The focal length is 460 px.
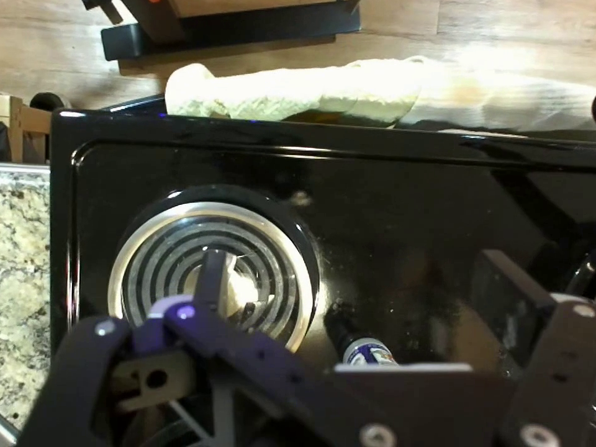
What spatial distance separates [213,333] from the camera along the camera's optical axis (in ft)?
0.345

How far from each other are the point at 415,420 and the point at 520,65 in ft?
4.577

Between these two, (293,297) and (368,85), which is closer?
(293,297)

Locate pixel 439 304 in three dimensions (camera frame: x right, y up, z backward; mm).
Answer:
(132, -76, -439)

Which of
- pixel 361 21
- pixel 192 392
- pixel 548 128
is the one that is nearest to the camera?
pixel 192 392

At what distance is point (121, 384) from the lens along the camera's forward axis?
3.98 inches

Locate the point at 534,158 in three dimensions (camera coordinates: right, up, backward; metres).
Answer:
(0.211, 0.059, -0.424)

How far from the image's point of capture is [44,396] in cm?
8.4

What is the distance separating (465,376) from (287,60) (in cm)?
117.1

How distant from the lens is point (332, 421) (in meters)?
0.072

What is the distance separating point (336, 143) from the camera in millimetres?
396

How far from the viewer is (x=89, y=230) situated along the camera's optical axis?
1.245 ft

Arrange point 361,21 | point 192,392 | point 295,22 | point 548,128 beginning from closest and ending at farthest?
point 192,392, point 548,128, point 295,22, point 361,21

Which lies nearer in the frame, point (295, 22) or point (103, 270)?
point (103, 270)

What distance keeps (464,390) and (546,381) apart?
15 mm

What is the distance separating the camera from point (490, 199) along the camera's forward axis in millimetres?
429

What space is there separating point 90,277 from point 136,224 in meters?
0.063

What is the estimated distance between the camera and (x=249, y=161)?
391mm

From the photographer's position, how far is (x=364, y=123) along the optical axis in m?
0.492

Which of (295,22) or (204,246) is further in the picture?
(295,22)

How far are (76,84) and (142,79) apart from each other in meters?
0.170

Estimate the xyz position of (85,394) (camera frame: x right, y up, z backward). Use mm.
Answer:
(-41, -33, -84)
